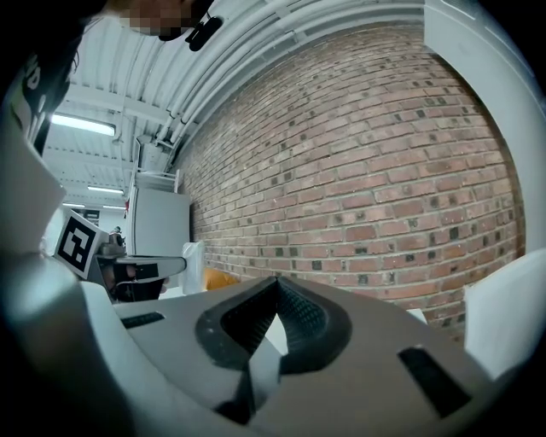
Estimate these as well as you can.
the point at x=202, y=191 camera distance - 44.5 inches.
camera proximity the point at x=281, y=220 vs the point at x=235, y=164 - The point at x=281, y=220.
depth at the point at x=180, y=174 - 67.2 inches.
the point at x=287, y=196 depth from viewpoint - 23.4 inches.
